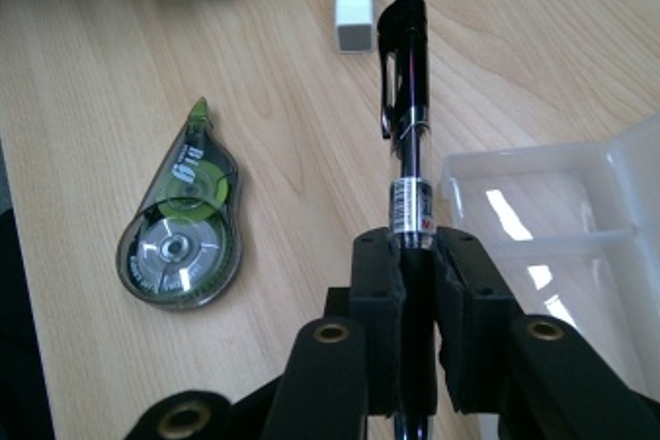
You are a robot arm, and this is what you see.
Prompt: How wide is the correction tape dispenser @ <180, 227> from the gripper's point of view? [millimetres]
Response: Best guess: 46 mm.

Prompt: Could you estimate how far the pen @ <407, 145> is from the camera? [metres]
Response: I'd say 0.11 m.

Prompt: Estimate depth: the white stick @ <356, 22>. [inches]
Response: Looks like 8 in.

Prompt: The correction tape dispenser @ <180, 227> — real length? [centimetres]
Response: It measures roughly 7 cm.

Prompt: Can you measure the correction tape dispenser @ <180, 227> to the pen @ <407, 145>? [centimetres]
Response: ~11 cm

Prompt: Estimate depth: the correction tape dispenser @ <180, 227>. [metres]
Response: About 0.18 m.

